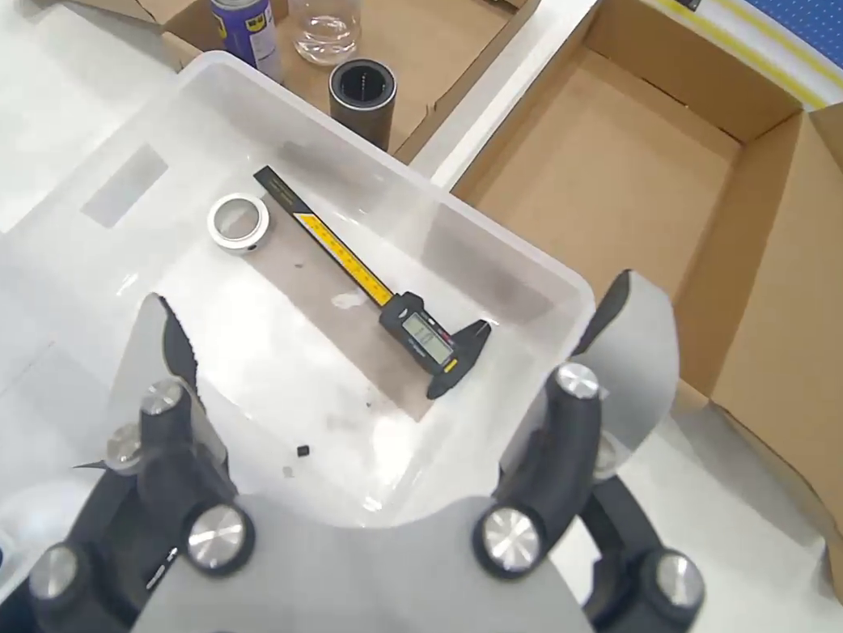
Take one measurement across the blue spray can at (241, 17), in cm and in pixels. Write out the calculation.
Physical size: about 4.2 cm
Edge pixels: (216, 23), (271, 12)
Apparent size = sqrt((271 - 216)^2 + (23 - 12)^2) = 56 px
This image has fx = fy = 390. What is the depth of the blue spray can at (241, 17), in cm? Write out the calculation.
Distance from the camera = focal length * physical size / apparent size = 390 * 4.2 / 56 = 29.2 cm
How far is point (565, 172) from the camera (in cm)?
35.6
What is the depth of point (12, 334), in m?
0.29
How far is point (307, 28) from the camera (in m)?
0.34
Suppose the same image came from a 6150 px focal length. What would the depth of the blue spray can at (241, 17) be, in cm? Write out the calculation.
Distance from the camera = focal length * physical size / apparent size = 6150 * 4.2 / 56 = 461.2 cm
